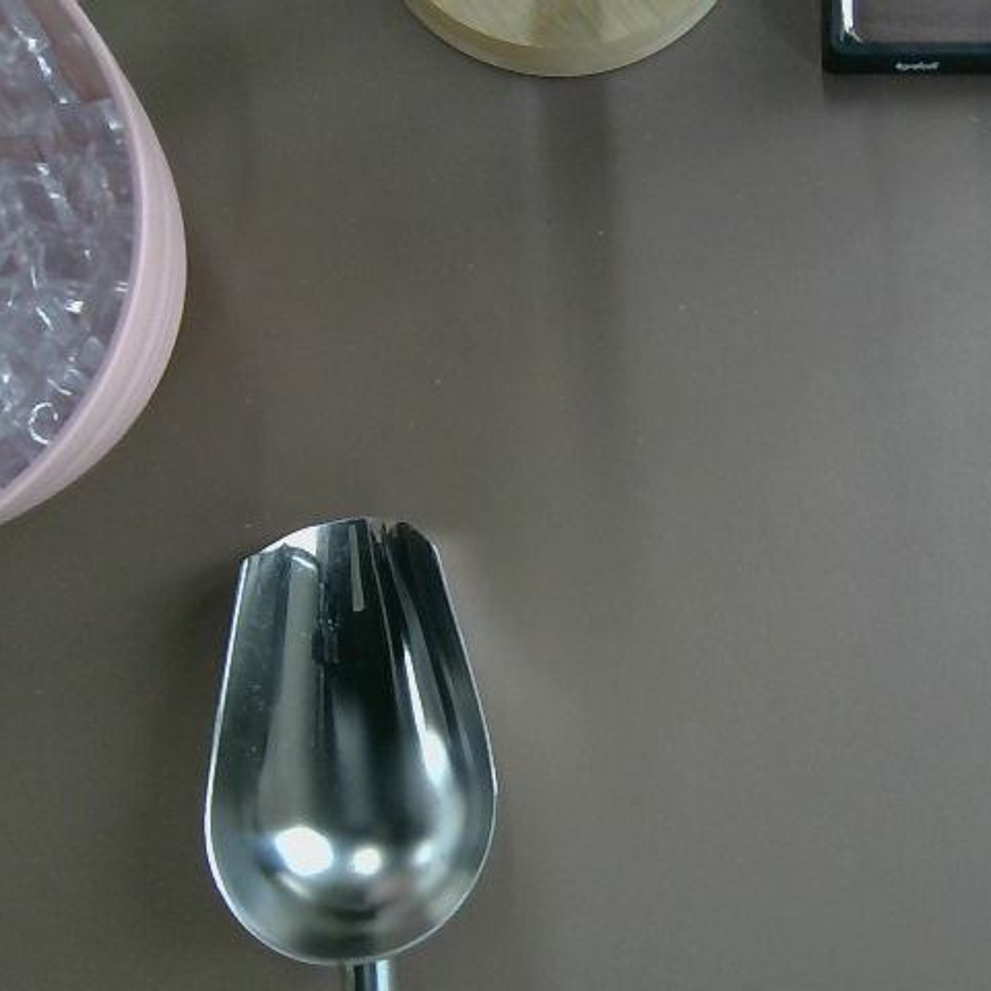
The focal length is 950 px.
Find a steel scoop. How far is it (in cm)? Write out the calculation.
Pixel: (352, 785)
Edge pixels: (216, 735), (492, 770)
Size in pixels = sqrt((492 - 216)**2 + (770 - 735)**2) = 278 px
True size ~ 9.4 cm
Distance from the camera = focal length * true size / size in pixels = 950 * 9.4 / 278 = 32.1 cm
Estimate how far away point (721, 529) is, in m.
0.35
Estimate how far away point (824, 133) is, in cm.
35.9
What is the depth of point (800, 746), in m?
0.35
